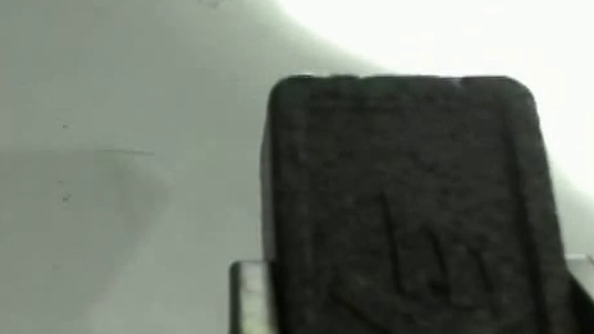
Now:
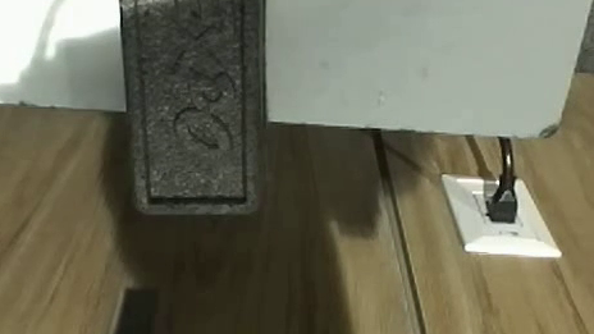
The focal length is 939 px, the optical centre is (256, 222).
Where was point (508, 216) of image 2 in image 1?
out of view
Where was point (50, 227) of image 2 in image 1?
out of view
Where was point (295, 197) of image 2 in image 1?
out of view
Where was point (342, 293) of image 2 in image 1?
out of view
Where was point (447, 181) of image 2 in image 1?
out of view
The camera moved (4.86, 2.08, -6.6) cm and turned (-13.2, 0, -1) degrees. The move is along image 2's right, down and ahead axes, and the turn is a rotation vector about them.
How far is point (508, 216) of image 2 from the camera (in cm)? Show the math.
Same point in image 1: out of view, so can't triangulate
Depth by eye ≈ 84.8 cm
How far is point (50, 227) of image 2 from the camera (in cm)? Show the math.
Same point in image 1: out of view, so can't triangulate
Depth by eye ≈ 84.6 cm
